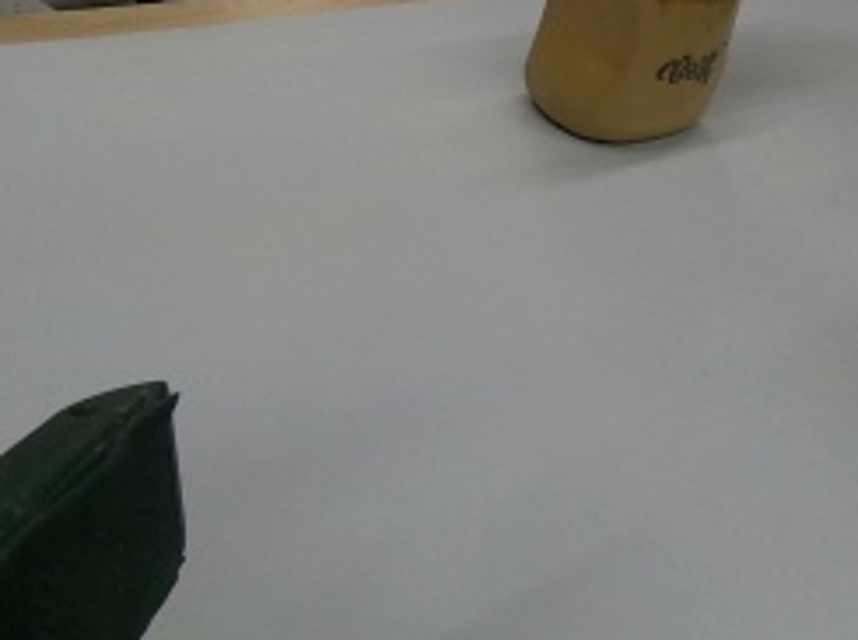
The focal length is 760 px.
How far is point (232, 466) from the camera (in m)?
0.175
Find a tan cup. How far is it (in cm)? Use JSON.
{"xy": [628, 57], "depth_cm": 29.5}
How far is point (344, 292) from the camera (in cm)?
22.8
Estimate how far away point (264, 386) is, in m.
0.196
